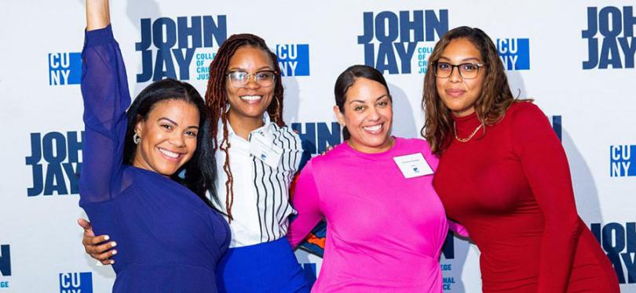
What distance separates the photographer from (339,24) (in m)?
3.03

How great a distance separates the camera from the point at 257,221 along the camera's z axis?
2.26 m

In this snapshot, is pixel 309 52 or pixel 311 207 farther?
pixel 309 52

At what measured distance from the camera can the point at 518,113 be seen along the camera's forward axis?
2.04m

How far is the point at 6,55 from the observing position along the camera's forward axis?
3.04 meters

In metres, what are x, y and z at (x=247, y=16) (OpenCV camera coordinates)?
(-0.34, -0.63, 3.04)

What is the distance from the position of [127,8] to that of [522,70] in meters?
1.96

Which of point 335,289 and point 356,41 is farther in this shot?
point 356,41

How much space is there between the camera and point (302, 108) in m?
3.08

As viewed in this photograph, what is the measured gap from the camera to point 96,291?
3.16m

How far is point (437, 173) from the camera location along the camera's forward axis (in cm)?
231

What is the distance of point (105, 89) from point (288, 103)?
1.57 metres

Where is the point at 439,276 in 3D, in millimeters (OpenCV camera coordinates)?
(436, 469, 2230)

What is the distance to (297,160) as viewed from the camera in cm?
255

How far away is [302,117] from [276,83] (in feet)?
1.93

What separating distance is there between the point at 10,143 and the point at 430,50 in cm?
211

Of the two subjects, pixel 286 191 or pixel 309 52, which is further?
pixel 309 52

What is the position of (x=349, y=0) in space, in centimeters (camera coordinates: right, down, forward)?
(15, -71, 302)

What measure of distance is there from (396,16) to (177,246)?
1.74 metres

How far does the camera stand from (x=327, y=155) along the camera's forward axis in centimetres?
240

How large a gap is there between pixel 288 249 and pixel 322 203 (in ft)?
0.73
